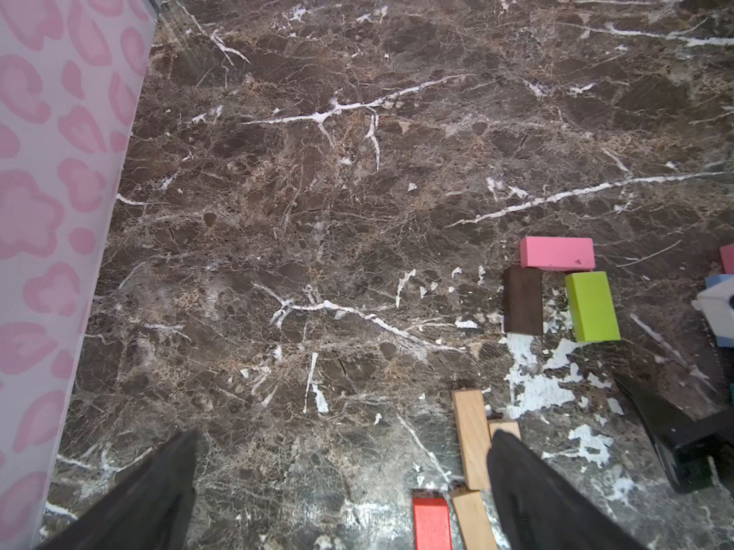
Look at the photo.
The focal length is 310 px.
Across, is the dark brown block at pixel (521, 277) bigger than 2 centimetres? Yes.
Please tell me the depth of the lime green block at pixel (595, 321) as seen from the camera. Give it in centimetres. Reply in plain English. The distance between the lens and the lime green block at pixel (595, 321) is 28.1 centimetres.
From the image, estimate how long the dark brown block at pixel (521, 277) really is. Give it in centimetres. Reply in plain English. The real-world length of the dark brown block at pixel (521, 277) comes to approximately 5.9 centimetres.
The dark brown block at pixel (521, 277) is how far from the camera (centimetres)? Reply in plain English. The camera's distance to the dark brown block at pixel (521, 277) comes out to 29.7 centimetres.
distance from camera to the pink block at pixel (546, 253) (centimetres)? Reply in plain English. The photo places the pink block at pixel (546, 253) at a depth of 30.0 centimetres.
